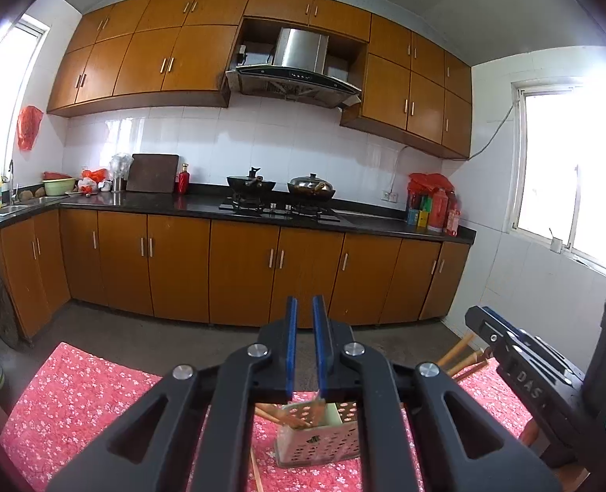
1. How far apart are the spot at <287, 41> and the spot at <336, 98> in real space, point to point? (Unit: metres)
0.53
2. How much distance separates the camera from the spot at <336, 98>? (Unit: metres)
1.40
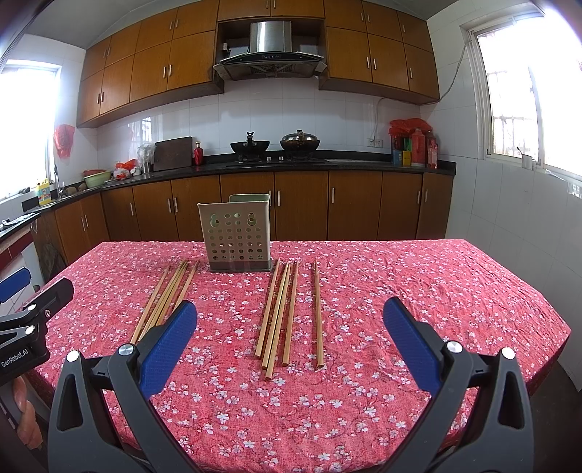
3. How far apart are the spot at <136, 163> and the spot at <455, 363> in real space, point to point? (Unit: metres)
2.39
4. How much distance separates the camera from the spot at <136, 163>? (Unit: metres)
1.72
